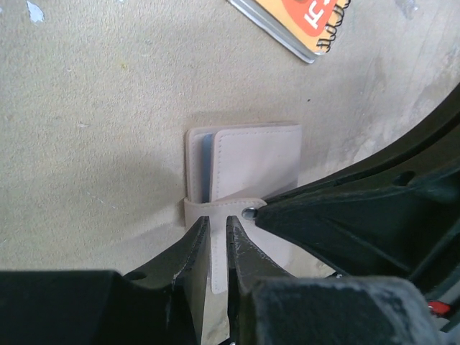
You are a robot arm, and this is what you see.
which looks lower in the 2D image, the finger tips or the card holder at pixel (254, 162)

the finger tips

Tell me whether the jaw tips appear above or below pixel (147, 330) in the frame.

above

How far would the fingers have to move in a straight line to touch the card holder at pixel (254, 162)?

1.7 inches

